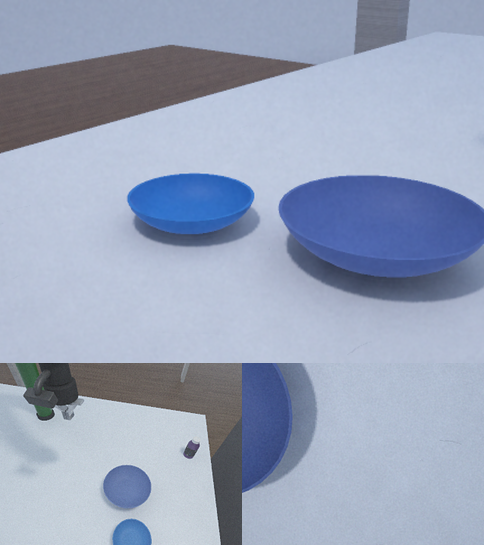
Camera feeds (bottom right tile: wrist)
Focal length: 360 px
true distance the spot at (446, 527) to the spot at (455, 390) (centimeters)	15.4
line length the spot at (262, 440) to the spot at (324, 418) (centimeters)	6.8
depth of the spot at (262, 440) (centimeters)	38.7
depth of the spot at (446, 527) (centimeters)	41.1
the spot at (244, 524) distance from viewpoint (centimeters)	42.5
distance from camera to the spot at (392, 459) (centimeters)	39.4
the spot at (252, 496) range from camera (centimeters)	41.5
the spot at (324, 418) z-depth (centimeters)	38.7
